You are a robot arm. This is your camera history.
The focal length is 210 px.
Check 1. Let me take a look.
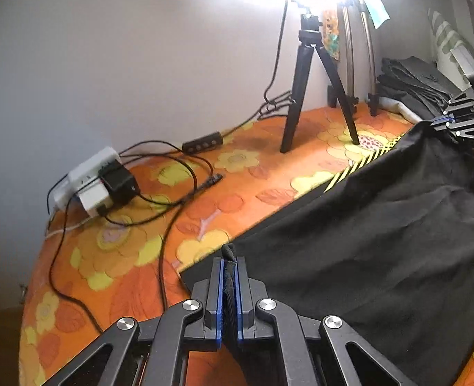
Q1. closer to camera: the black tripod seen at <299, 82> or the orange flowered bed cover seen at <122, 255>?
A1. the orange flowered bed cover

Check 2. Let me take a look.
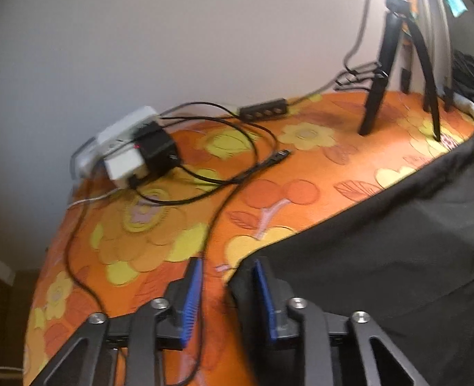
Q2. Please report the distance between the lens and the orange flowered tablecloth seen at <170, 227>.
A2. 18.5 cm

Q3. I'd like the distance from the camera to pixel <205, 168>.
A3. 23.7 cm

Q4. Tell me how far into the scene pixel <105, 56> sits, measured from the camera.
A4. 22.2 cm

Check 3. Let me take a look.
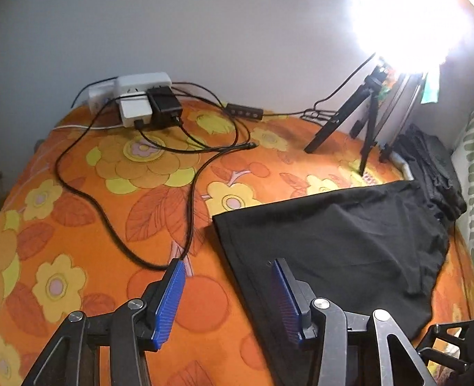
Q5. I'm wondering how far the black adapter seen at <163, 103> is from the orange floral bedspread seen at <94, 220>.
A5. 20.0 cm

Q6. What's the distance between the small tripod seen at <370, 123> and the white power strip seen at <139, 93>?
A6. 38.6 cm

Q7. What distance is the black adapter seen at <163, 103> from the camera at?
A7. 29.0 cm

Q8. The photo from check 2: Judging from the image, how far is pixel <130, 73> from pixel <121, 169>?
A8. 15.6 cm

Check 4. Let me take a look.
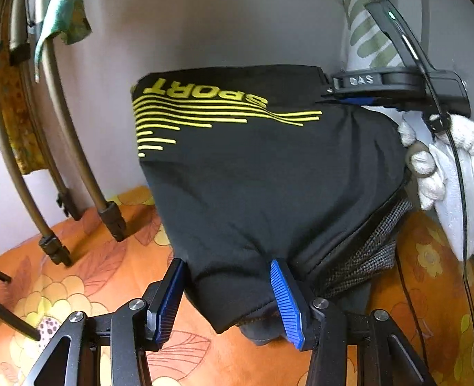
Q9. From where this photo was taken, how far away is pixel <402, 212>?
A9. 13.2 cm

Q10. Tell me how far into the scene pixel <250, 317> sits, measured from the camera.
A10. 9.8 cm

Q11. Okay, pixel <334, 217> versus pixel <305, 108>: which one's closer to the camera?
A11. pixel <334, 217>

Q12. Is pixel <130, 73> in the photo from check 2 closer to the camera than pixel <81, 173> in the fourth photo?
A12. no

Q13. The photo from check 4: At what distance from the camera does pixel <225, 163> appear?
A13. 15.2 cm

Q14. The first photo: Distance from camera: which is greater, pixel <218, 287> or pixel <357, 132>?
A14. pixel <357, 132>

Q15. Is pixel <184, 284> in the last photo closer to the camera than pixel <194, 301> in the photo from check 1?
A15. no

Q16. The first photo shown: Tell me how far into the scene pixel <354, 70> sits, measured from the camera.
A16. 40.2 cm

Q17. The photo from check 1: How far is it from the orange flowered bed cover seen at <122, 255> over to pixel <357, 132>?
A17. 40.9 cm

